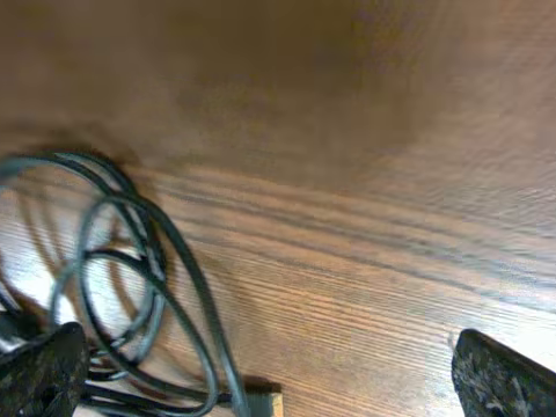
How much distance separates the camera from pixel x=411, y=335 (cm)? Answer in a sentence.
The range from the camera to pixel x=411, y=335 is 16.6 cm.
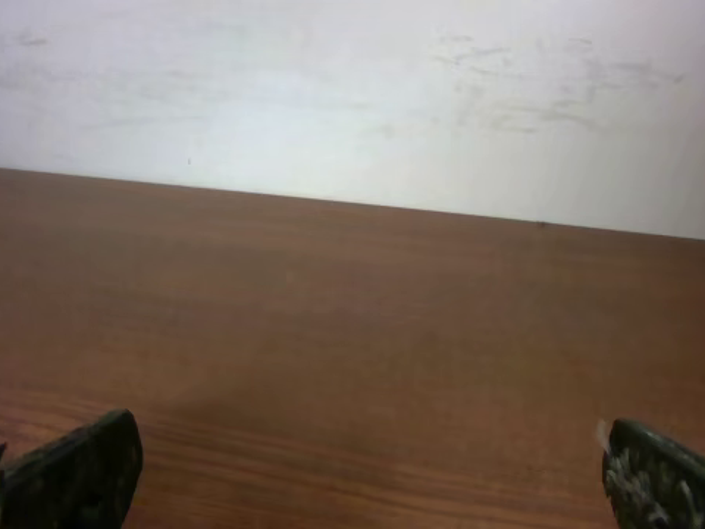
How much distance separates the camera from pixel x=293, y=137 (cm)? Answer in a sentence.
The range from the camera to pixel x=293, y=137 is 60.7 cm.
